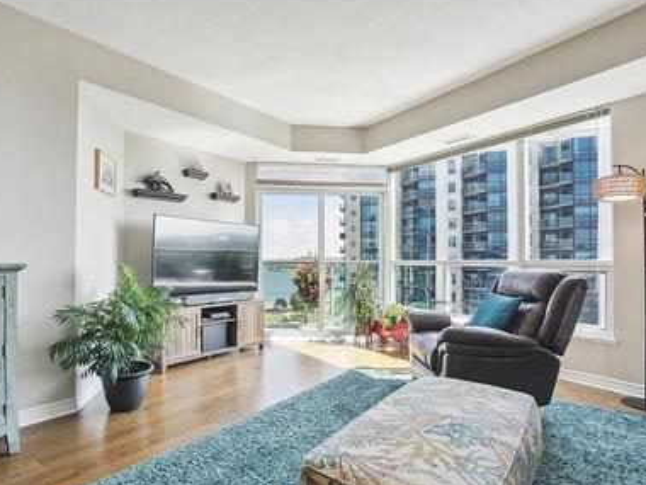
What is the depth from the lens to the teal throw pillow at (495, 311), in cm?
272.3
